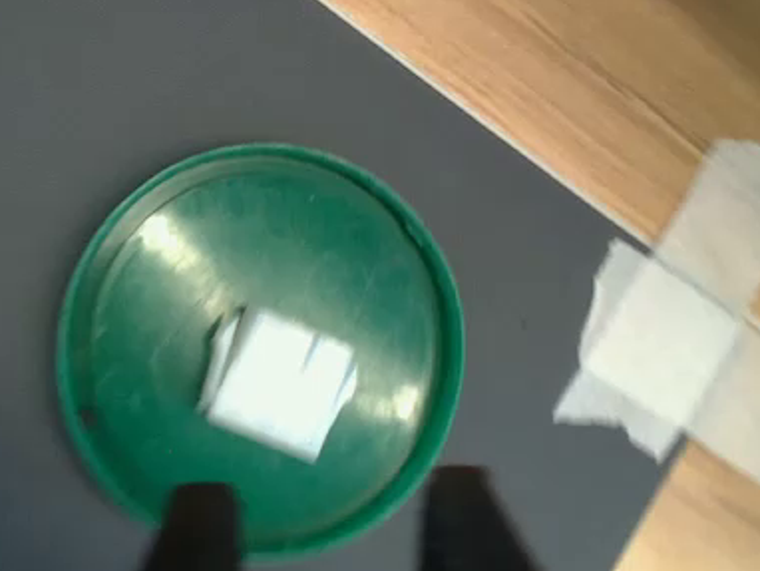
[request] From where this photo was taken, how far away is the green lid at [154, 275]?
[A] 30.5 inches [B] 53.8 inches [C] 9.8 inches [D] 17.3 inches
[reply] [C] 9.8 inches
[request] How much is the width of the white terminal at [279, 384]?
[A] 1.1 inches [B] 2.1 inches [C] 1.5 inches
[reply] [A] 1.1 inches
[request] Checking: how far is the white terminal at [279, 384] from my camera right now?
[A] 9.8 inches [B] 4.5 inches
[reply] [A] 9.8 inches
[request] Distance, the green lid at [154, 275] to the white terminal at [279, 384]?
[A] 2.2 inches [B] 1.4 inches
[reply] [B] 1.4 inches
